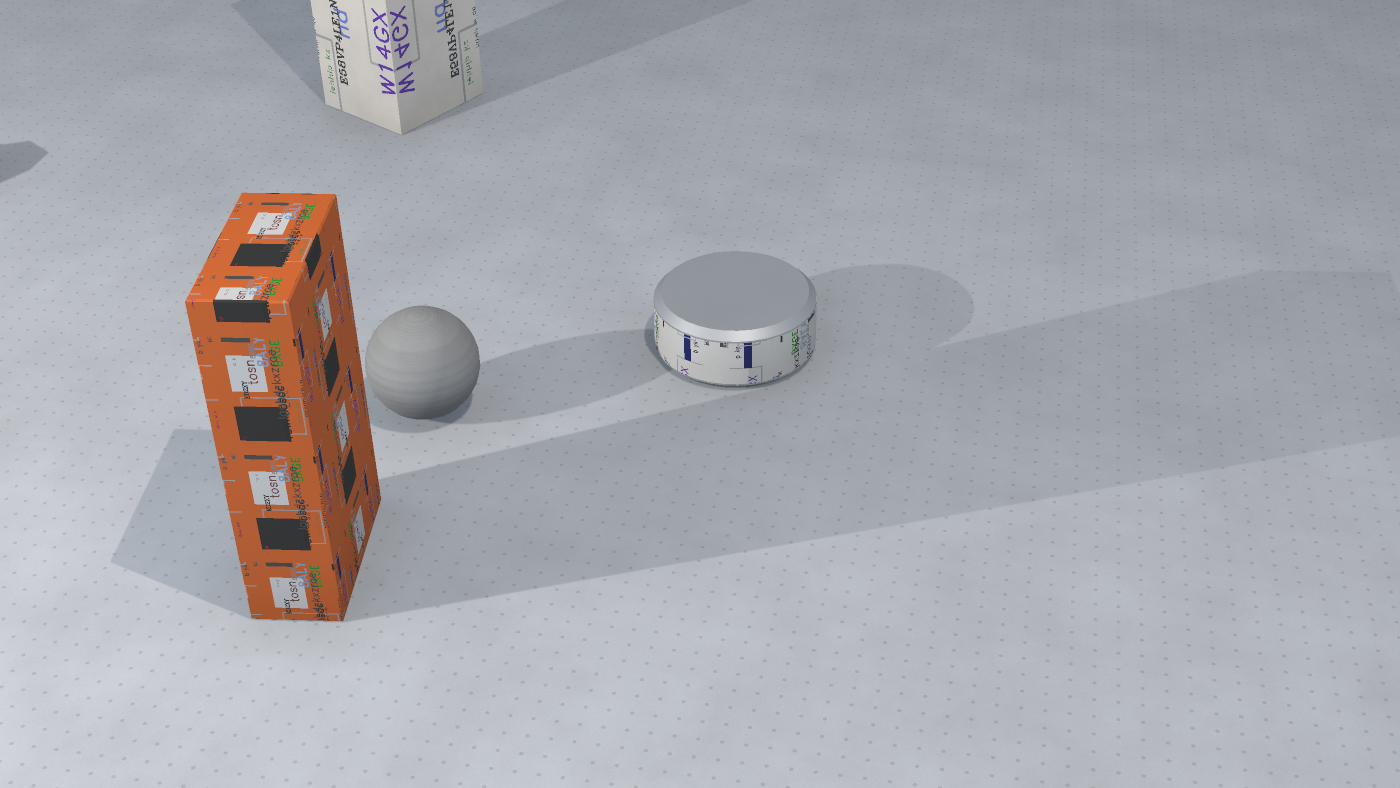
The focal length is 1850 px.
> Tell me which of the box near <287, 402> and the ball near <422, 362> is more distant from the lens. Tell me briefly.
The ball, it's more distant.
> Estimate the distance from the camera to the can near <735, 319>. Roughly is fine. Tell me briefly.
Its depth is about 934 millimeters.
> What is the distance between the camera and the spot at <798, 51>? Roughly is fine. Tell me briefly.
It's roughly 1269 millimeters from the lens.
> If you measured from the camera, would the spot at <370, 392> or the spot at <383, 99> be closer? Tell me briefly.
It looks like the spot at <370, 392> is nearer.
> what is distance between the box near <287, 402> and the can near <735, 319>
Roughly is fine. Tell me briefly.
My estimate is 271 millimeters.
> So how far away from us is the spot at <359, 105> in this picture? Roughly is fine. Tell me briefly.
The camera is 1190 millimeters from the spot at <359, 105>.
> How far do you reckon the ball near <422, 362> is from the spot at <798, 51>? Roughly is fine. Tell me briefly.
Around 482 millimeters.
